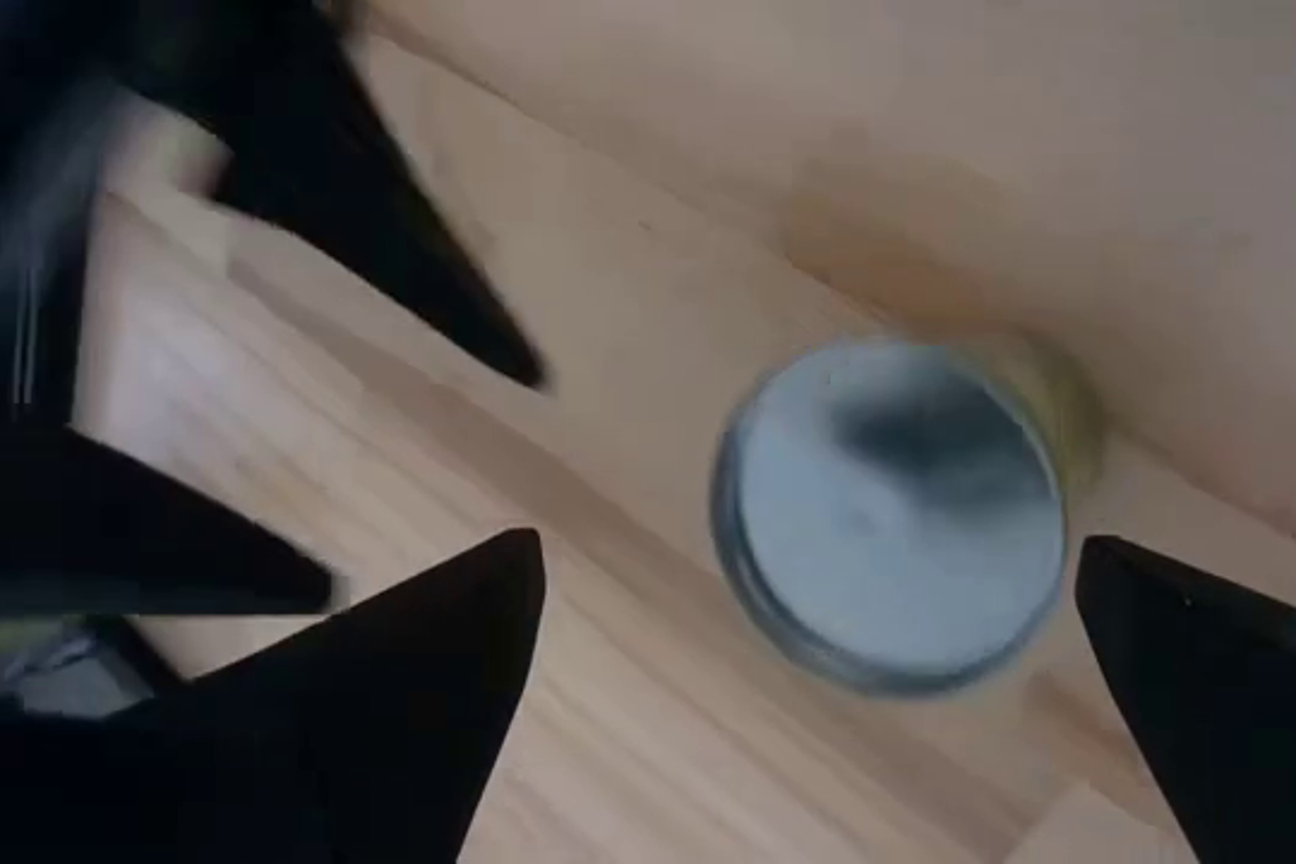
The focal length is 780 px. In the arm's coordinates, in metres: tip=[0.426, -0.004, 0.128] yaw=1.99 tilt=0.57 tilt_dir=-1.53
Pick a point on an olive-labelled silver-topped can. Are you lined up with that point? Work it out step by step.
Olive-labelled silver-topped can: at (910, 457)
Going straight down, the gripper lands at: (919, 519)
Gap right in the image: about -0.002 m
Gap up in the image: about 0.011 m
Image right, in the arm's axes = (cos(yaw), sin(yaw)) = (cos(1.99), sin(1.99)) = (-0.407, 0.913)
Image up, in the arm's axes = (-sin(yaw), cos(yaw)) = (-0.913, -0.407)
Move = gap right * image right + gap up * image up = -0.002 * (-0.407, 0.913) + 0.011 * (-0.913, -0.407) = (-0.009, -0.006) m
New position = tip + move = (0.426, -0.004) + (-0.009, -0.006) = (0.417, -0.010) m
Distance to move = sqrt((-0.009)^2 + (-0.006)^2) = 0.011 m
Lined up (within 0.02 m)? 0.011 < 0.02, so yes
